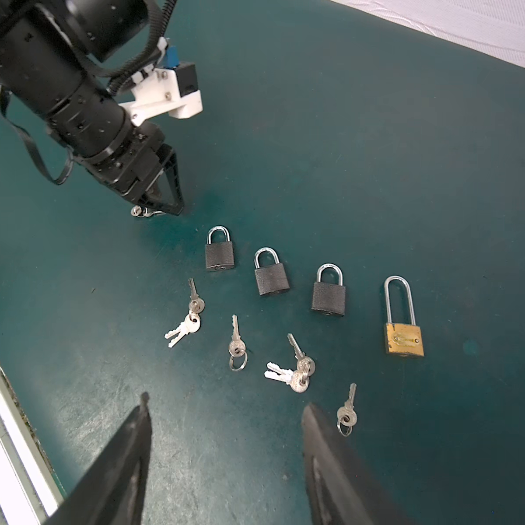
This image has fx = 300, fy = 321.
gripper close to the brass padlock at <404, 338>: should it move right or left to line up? Right.
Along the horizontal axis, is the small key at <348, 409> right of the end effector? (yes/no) Yes.
